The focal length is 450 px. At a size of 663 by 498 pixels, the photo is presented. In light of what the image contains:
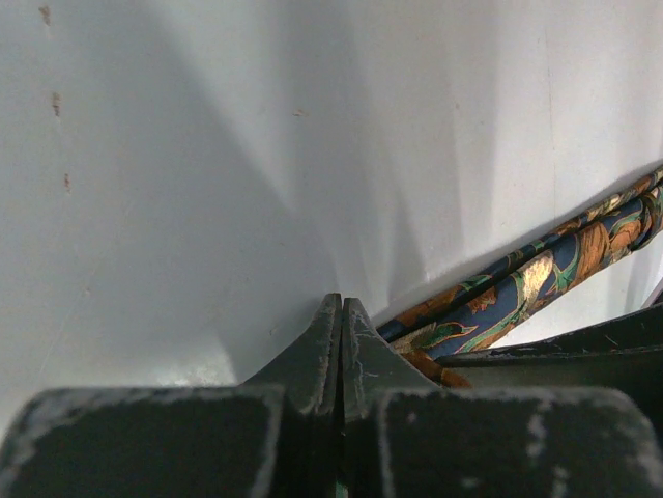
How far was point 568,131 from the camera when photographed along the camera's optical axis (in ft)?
0.755

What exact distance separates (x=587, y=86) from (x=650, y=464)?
0.249 meters

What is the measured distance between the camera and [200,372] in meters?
0.126

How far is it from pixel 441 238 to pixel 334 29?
96 mm

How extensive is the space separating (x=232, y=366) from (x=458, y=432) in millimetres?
111

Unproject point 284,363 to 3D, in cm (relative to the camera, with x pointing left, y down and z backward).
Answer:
(0.9, 2.2, -8.7)

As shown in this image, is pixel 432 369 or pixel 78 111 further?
pixel 432 369

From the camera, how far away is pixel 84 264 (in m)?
0.098

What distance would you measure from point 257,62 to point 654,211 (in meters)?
0.359

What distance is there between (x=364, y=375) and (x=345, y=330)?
27mm

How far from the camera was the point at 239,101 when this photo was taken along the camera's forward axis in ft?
0.356

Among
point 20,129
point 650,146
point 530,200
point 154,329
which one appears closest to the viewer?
point 20,129

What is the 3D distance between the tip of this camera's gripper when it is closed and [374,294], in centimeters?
2.1

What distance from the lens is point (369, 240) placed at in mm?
155

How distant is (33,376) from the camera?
9.8 cm

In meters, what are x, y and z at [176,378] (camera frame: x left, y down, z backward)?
(0.042, 0.035, -0.122)

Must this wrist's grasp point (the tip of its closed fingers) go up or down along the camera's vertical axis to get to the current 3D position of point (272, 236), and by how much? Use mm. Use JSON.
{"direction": "up", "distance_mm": 22}

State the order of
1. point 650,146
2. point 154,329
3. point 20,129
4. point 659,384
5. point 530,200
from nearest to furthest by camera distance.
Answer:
point 20,129 < point 154,329 < point 659,384 < point 530,200 < point 650,146

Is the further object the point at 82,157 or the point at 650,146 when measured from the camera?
the point at 650,146

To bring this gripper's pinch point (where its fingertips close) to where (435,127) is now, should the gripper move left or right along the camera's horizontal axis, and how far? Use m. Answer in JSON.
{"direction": "right", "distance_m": 0.034}

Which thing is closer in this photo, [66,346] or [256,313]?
[66,346]

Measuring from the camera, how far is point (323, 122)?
0.127 meters

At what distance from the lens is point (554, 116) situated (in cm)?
21.5

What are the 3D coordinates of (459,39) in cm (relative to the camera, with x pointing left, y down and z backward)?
(-4.5, -7.3, -15.3)

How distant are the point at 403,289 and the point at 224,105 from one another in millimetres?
103

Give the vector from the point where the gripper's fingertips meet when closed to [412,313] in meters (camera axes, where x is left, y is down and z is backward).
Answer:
(-0.030, 0.008, -0.029)

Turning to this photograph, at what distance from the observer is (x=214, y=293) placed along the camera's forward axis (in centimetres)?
12.1
